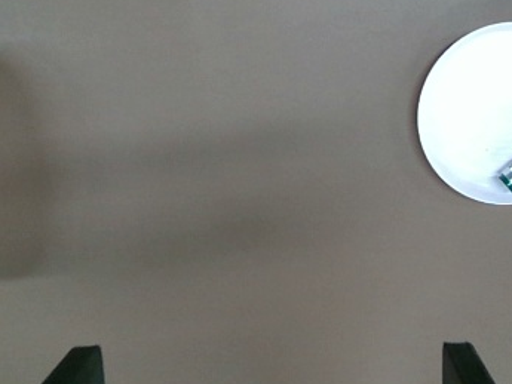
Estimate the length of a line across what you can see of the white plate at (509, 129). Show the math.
Physical size ≈ 18.3 cm
Opposite edges: (509, 22), (509, 203)
Size in the image = 203 - 22 = 181 px
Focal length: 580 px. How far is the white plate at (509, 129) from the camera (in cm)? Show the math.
Depth = focal length · physical size / size in the image = 580 · 18.3 / 181 = 58.6 cm
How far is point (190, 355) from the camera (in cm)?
65.1
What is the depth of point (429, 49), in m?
0.580
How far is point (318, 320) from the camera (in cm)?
63.8
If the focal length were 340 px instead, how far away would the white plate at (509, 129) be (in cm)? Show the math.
Depth = focal length · physical size / size in the image = 340 · 18.3 / 181 = 34.4 cm
